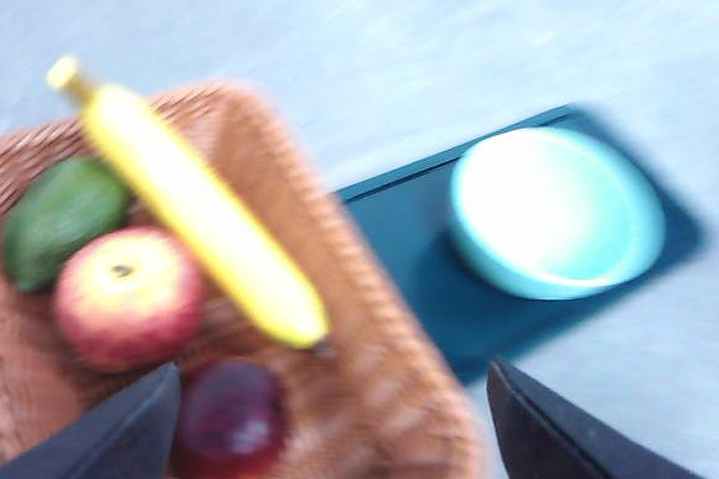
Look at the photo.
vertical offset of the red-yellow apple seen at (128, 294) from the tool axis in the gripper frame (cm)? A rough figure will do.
Shift 4 cm down.
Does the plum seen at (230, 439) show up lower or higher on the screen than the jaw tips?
In the frame, the plum seen at (230, 439) appears lower than the jaw tips.
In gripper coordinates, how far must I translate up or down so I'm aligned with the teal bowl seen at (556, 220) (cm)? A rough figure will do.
You'd move 5 cm down.
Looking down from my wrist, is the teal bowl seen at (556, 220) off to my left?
No
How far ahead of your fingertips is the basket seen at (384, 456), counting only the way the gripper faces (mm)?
133 mm ahead.
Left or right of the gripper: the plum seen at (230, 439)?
For the plum seen at (230, 439), it's left.
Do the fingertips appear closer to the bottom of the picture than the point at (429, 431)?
No.
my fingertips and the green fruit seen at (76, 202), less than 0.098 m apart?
No
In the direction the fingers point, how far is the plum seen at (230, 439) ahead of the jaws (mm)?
That'd be 94 mm.
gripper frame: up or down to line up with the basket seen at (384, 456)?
Move the gripper down.
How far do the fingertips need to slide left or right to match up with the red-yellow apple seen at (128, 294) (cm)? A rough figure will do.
Should be 10 cm left.
